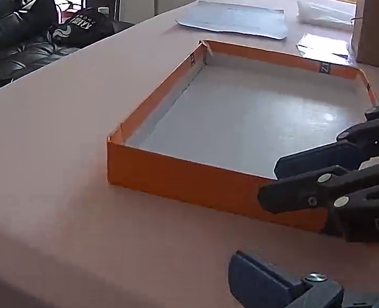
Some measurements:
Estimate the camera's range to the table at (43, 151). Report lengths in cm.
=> 31.3 centimeters
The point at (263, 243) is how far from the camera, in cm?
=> 24.0 centimeters
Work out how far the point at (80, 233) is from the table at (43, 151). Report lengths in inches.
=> 4.2 inches
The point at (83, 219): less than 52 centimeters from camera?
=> yep
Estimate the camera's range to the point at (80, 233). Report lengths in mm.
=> 235 millimeters
